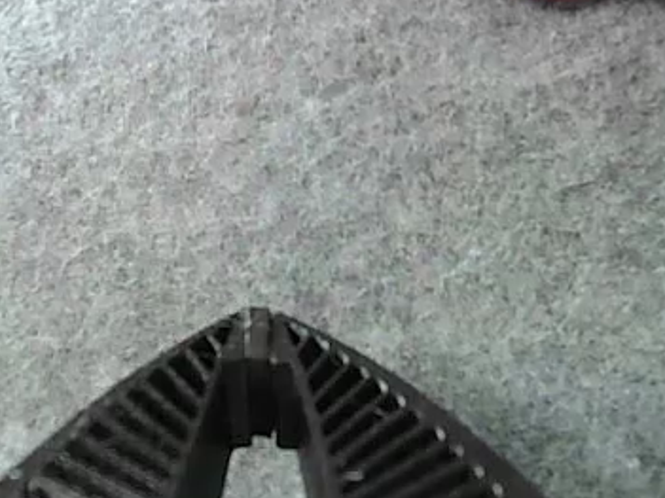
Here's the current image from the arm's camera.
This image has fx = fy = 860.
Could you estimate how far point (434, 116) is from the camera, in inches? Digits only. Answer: 5.9
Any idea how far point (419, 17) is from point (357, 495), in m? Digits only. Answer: 0.091
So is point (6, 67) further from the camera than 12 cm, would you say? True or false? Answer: True.
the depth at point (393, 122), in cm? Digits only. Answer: 15.1
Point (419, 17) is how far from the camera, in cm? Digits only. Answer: 15.2
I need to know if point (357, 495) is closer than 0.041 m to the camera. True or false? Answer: False.
